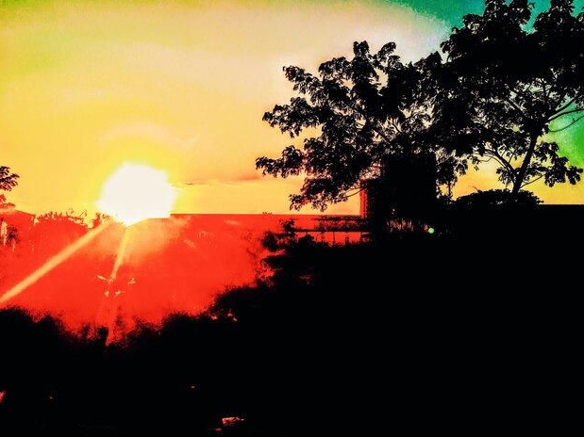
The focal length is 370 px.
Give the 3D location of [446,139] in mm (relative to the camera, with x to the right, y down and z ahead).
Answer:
(6611, -3368, 15741)

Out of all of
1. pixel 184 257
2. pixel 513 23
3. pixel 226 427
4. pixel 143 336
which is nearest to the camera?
pixel 226 427

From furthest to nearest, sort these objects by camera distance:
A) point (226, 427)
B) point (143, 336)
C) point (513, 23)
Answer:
1. point (513, 23)
2. point (143, 336)
3. point (226, 427)

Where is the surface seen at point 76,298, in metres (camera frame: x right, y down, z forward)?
(-3.61, 1.34, 6.18)

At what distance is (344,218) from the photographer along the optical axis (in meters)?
24.3

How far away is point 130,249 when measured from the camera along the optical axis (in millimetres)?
8052

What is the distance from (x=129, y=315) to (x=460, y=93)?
15896 millimetres

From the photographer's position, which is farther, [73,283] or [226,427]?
[73,283]

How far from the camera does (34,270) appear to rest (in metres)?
6.73

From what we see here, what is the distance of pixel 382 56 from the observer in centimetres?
1659

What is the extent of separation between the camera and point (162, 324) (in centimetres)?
621

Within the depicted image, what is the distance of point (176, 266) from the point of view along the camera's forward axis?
24.4ft

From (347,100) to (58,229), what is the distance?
1349 cm

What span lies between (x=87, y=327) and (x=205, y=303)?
6.17 feet

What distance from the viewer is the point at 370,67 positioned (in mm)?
16573

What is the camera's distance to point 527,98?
52.9 feet

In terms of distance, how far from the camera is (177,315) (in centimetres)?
630

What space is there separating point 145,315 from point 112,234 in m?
2.73

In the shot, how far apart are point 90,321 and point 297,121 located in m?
13.4

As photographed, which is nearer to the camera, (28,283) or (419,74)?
(28,283)

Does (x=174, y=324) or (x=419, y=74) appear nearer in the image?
(x=174, y=324)

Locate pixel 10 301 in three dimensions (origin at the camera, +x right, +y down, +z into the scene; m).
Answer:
(-4.59, 1.36, 6.02)

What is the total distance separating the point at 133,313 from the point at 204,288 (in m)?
1.29
